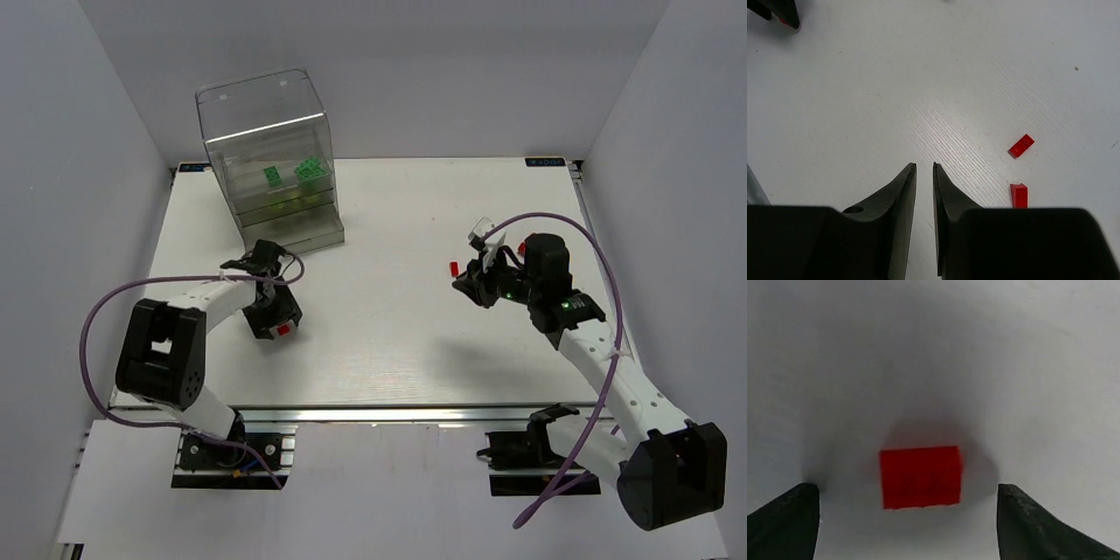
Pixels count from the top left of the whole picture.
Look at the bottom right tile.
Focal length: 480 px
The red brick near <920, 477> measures 2.4 centimeters across.
